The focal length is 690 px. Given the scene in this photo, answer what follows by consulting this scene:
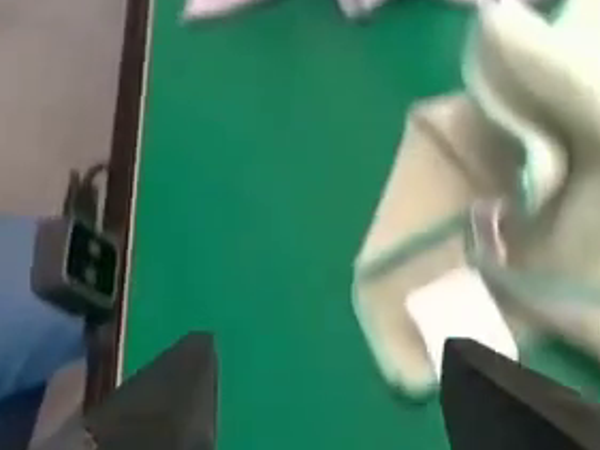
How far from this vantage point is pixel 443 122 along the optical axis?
358 millimetres

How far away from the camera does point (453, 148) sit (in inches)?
13.84

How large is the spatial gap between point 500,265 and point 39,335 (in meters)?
0.68

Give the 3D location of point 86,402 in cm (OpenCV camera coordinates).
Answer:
(-12.1, 10.0, 38.1)

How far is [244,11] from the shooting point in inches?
18.95

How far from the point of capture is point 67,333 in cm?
85.8

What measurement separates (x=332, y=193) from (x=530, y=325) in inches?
5.03

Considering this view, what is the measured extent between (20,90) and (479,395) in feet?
7.25

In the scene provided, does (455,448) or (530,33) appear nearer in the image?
(455,448)

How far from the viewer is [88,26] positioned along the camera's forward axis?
6.851 ft

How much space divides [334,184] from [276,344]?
3.70 inches

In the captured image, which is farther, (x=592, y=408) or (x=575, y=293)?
(x=575, y=293)

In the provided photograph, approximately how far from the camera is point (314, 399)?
0.33 meters

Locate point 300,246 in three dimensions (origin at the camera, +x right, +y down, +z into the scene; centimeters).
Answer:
(0.0, 1.2, 37.0)

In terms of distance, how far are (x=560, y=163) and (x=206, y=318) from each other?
0.19 metres

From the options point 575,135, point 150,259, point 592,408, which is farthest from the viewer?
point 150,259

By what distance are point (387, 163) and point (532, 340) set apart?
123 mm

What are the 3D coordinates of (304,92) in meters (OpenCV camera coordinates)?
(0.002, -0.080, 0.422)

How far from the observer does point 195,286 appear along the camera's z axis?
1.265 ft

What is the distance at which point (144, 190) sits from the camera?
439 mm

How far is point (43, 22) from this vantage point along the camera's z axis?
86.86 inches

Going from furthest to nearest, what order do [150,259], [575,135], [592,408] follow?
1. [150,259]
2. [575,135]
3. [592,408]

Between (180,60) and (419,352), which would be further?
(180,60)
